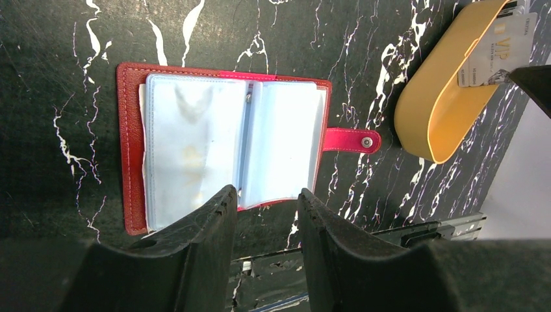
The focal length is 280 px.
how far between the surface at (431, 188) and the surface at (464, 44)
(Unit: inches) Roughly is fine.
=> They're about 9 inches apart.
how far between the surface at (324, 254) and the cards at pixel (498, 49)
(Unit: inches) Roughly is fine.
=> They're about 14 inches apart.
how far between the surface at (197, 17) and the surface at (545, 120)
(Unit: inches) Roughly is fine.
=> They're about 30 inches apart.
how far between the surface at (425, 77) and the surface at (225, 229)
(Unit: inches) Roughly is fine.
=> They're about 11 inches apart.
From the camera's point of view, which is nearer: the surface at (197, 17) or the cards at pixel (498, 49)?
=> The surface at (197, 17) is closer to the camera.
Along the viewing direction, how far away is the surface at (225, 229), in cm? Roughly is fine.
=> I'd say 11 centimeters.
